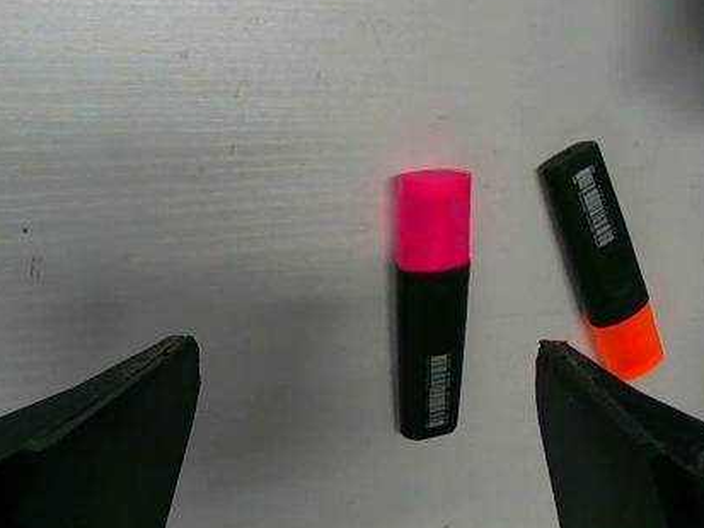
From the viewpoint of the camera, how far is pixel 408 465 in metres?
0.276

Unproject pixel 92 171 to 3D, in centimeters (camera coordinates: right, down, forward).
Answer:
(-7.7, -2.8, 20.4)

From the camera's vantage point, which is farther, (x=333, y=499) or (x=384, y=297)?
(x=333, y=499)

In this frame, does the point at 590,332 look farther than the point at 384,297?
Yes

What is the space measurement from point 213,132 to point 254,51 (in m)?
0.027

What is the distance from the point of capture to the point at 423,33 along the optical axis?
0.221 metres

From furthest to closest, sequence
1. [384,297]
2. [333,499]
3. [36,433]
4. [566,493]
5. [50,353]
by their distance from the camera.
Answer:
[333,499], [384,297], [50,353], [566,493], [36,433]

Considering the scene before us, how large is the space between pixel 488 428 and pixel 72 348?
0.167 metres

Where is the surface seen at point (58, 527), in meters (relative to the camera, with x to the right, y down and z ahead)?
(-0.039, 0.035, 0.091)

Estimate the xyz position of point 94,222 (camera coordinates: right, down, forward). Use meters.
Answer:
(-0.078, -0.013, 0.208)

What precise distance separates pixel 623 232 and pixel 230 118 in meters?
0.154

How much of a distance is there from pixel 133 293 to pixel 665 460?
178 mm

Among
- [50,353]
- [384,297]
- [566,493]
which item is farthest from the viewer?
[384,297]

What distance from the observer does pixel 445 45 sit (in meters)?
0.224

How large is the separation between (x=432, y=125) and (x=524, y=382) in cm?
11.9

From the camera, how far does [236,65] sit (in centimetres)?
20.7

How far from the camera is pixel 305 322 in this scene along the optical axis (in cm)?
24.1

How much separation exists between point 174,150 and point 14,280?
62 mm

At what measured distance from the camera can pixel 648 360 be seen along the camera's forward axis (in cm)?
27.7

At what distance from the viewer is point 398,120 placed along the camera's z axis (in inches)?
8.97

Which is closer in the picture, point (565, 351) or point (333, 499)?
point (565, 351)

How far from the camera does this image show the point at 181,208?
0.706 ft

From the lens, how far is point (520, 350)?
0.275m
